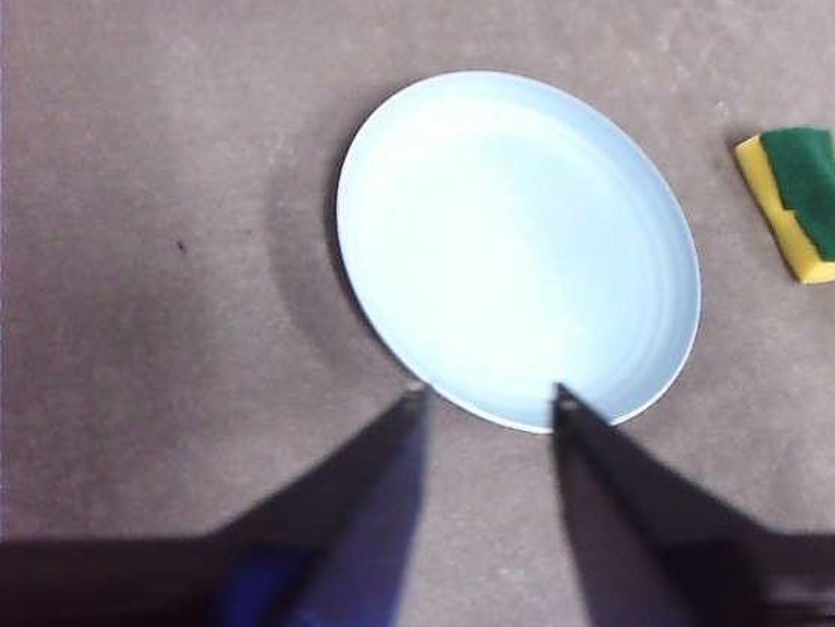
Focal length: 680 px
which direction does the plate seen at (517, 246) need to be dragged to reach the sponge, right or left? Answer: right
The plate seen at (517, 246) narrower than 40 cm? Answer: yep
